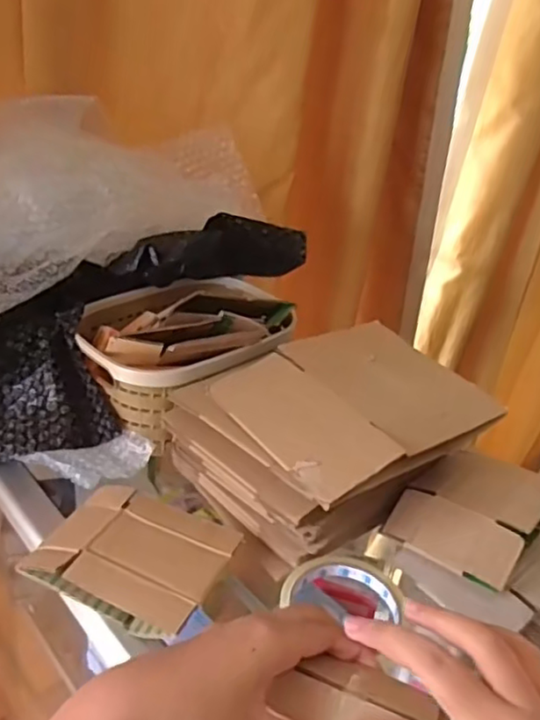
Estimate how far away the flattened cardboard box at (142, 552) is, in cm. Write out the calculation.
Edges: (65, 519), (207, 598)
True size ≈ 12.3 cm
Size in pixels = √((207 - 65)² + (598 - 519)²) = 162 px
Focal length ≈ 630 px
Distance from the camera = focal length × true size / size in pixels = 630 × 12.3 / 162 = 47.8 cm
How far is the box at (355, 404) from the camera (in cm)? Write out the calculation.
Edges: (209, 387), (503, 413)
True size ≈ 24.7 cm
Size in pixels = √((503 - 209)² + (413 - 387)²) = 295 px
Distance from the camera = focal length × true size / size in pixels = 630 × 24.7 / 295 = 52.7 cm
